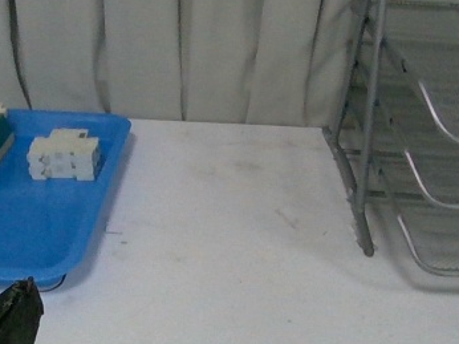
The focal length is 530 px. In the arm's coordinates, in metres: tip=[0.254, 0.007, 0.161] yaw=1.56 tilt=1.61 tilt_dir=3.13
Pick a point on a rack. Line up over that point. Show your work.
Rack: at (377, 45)
Spot straight below the gripper: below the picture
Gap right in the picture: about 0.165 m
Gap up in the picture: about 0.411 m
Picture right, in the arm's axes = (cos(yaw), sin(yaw)) = (cos(1.56), sin(1.56)) = (0.011, 1.000)
Picture up, in the arm's axes = (-sin(yaw), cos(yaw)) = (-1.000, 0.011)
Move = gap right * picture right + gap up * picture up = 0.165 * (0.011, 1.000) + 0.411 * (-1.000, 0.011) = (-0.409, 0.170) m
Target = tip + move = (0.254, 0.007) + (-0.409, 0.170) = (-0.155, 0.177) m
Distance to move = sqrt((-0.409)^2 + 0.170^2) = 0.443 m
Already lined up (within 0.02 m)? 0.443 >= 0.02, so no
